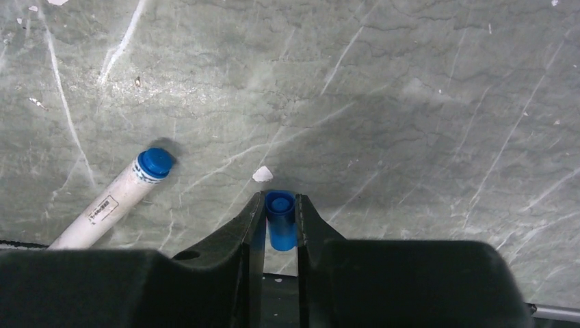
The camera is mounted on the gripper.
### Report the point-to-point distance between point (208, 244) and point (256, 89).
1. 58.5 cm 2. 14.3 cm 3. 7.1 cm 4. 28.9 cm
3. 7.1 cm

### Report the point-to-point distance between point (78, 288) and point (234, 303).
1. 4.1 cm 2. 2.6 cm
1. 4.1 cm

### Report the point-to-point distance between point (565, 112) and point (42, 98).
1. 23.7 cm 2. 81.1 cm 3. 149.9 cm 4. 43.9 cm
1. 23.7 cm

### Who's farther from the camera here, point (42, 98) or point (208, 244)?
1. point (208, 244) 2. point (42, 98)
2. point (42, 98)

